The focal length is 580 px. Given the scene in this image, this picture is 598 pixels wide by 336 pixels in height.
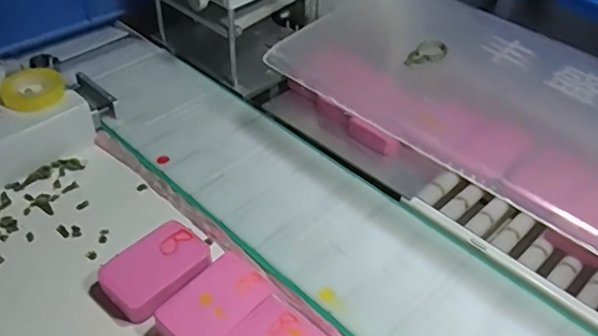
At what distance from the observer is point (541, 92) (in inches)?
16.65

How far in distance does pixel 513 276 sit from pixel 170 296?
0.244m

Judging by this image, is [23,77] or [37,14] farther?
[37,14]

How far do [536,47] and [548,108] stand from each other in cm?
6.3

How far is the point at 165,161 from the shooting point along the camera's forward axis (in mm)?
491

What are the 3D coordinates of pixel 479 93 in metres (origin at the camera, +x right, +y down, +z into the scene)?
(0.136, -0.056, 0.441)

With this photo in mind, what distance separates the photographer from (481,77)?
1.443 feet

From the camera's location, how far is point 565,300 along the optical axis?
0.407 metres

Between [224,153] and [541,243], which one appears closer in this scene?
[541,243]

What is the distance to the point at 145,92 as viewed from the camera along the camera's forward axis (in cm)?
55.9

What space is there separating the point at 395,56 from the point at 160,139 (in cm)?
21.4

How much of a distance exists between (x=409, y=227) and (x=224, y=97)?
0.225m

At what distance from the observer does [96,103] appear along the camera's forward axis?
0.525 metres

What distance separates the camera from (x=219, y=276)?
38.7 cm

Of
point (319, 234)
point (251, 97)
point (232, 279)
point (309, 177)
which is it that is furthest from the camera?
point (251, 97)

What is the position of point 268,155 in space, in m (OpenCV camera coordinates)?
(-0.027, -0.010, 0.497)

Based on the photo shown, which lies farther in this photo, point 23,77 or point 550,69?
point 23,77

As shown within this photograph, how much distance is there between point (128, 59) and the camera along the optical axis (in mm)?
608

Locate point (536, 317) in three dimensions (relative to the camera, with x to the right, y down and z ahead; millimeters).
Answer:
(161, 101, 390)

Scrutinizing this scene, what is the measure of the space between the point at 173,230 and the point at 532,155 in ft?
0.892

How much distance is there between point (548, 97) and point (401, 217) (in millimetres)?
137

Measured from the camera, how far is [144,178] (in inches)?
19.14

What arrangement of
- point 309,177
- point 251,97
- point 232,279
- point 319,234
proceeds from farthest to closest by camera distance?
1. point 251,97
2. point 309,177
3. point 319,234
4. point 232,279
